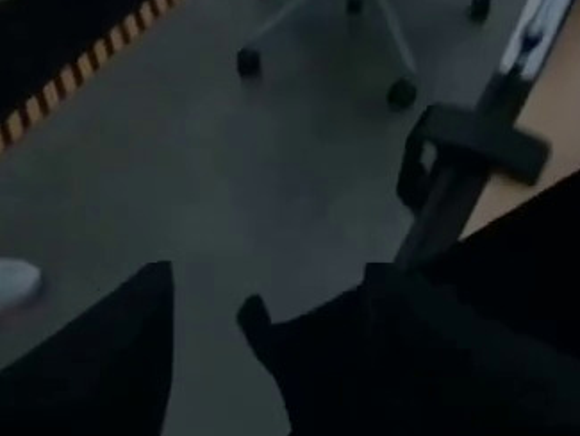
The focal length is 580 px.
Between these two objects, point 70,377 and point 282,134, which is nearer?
point 70,377

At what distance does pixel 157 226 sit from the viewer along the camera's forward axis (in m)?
1.25

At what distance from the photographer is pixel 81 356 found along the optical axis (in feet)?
0.22

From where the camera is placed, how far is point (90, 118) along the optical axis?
4.663 ft

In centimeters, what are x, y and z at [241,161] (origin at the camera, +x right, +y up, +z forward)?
(-11.4, 13.1, 133.6)

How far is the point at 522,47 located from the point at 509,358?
0.943 feet

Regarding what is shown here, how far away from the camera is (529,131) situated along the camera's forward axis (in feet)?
0.96

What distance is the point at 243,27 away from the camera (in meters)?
1.59

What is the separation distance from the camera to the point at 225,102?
143.8 centimetres

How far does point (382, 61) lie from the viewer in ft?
4.90

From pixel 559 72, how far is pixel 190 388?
894 millimetres

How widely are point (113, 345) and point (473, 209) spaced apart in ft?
0.76

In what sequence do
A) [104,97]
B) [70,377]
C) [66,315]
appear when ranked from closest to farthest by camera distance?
1. [70,377]
2. [66,315]
3. [104,97]

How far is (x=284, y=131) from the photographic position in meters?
1.38

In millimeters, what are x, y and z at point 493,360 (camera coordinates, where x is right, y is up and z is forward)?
(24, -17, 72)

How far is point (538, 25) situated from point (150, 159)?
1.13m

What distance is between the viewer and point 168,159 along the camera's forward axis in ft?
4.41

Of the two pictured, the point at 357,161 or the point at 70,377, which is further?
the point at 357,161

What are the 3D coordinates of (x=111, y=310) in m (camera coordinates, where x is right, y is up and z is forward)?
(-0.026, -0.013, 0.081)

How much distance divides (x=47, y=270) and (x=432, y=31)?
112.3cm

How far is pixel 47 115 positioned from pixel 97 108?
0.443 feet

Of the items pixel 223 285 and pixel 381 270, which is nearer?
pixel 381 270

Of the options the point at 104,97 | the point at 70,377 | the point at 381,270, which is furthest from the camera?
the point at 104,97
